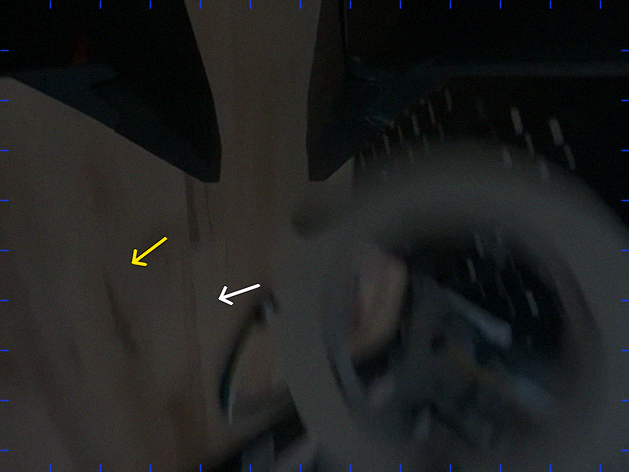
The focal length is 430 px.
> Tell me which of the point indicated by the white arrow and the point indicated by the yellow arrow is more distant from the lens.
the point indicated by the white arrow
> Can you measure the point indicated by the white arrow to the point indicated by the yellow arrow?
10.6 centimeters
